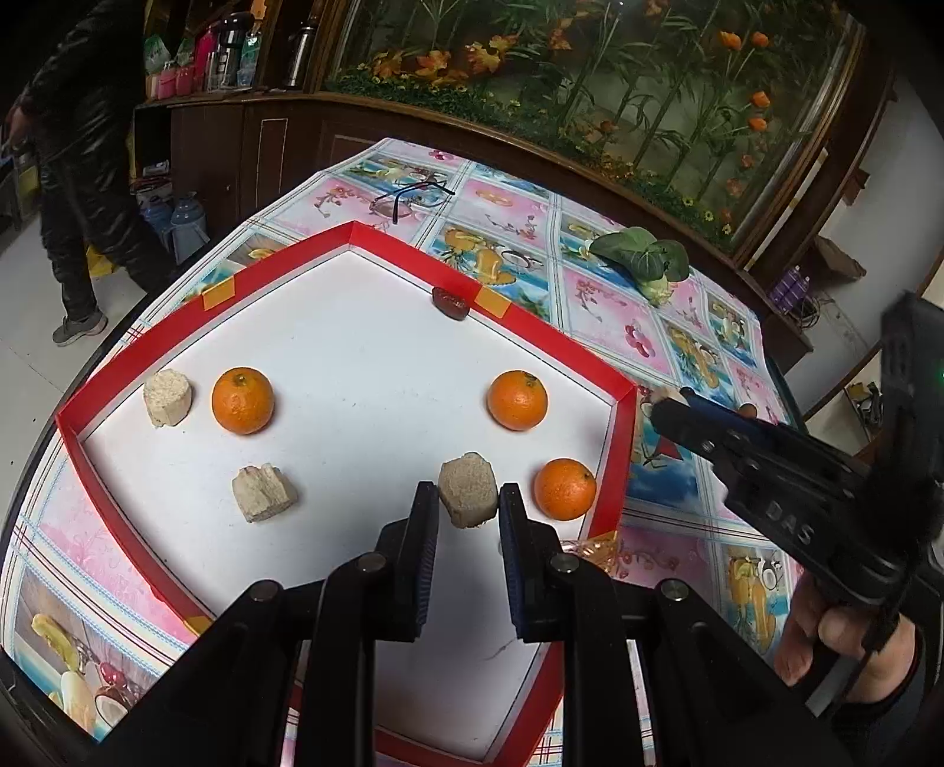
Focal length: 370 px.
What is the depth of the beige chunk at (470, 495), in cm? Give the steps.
Actual span: about 2.4 cm
Endpoints: (456, 458), (482, 524)
Apparent span = sqrt((482 - 456)^2 + (524 - 458)^2) = 71 px
Distance from the camera = focal length * actual span / apparent span = 370 * 2.4 / 71 = 12.5 cm
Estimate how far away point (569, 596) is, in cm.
6.5
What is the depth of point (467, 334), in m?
0.256
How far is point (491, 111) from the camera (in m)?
0.948
